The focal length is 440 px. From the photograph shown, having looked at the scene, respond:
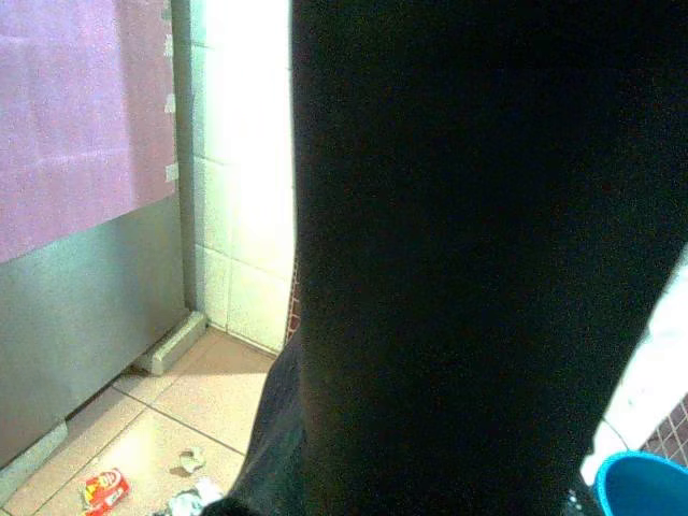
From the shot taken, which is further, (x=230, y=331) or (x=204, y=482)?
(x=230, y=331)

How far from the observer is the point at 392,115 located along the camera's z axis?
6.1 centimetres

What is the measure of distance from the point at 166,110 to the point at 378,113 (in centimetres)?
86.6

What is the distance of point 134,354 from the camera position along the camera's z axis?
963mm

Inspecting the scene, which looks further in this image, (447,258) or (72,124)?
(72,124)

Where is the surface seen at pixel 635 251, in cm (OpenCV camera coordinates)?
(4.1, 0.0, 6.2)

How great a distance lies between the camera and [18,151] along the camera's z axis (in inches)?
23.09

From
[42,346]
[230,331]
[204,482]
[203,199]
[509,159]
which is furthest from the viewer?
[230,331]

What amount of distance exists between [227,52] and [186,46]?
0.09 meters

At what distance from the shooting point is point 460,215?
0.06m

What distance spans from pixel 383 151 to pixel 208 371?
43.74 inches

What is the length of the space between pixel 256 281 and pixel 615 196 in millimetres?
1048

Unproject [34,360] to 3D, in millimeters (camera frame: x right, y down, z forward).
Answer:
(-515, 178, 733)

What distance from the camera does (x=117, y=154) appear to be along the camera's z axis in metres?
0.74

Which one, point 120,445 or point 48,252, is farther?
point 120,445

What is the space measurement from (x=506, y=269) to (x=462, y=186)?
0.046 ft

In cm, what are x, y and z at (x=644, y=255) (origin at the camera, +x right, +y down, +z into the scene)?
(4.3, 0.0, 6.2)

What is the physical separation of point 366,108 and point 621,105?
3.4cm

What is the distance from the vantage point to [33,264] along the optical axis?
26.13 inches

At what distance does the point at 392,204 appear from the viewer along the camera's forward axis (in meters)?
0.06

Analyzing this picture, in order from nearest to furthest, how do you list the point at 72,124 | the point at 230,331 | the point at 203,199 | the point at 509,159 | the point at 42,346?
the point at 509,159 < the point at 72,124 < the point at 42,346 < the point at 203,199 < the point at 230,331

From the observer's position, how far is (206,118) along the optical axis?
94.9 cm

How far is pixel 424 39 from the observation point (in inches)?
2.27
